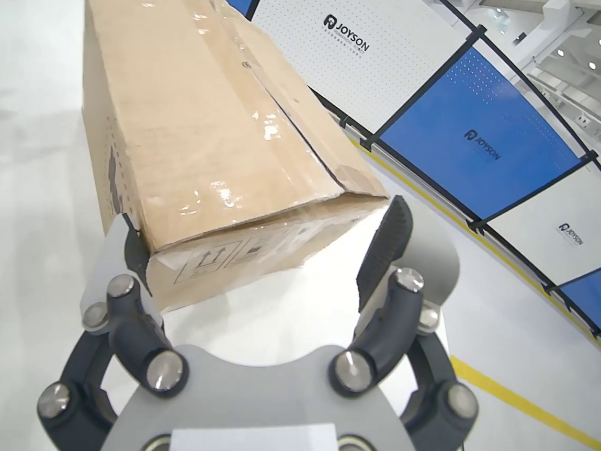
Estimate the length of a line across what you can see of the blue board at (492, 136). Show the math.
Real span ≈ 96.7 cm
Opposite edges: (441, 186), (527, 102)
Span in the image = √((527 − 441)² + (186 − 102)²) = 120 px
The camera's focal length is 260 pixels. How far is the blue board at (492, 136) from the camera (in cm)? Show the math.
Depth = focal length × real span ÷ span in the image = 260 × 96.7 ÷ 120 = 209.5 cm
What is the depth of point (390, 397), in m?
0.315
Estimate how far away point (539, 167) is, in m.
2.065
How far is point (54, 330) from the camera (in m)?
0.198
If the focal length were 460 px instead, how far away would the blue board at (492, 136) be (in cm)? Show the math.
Depth = focal length × real span ÷ span in the image = 460 × 96.7 ÷ 120 = 370.7 cm
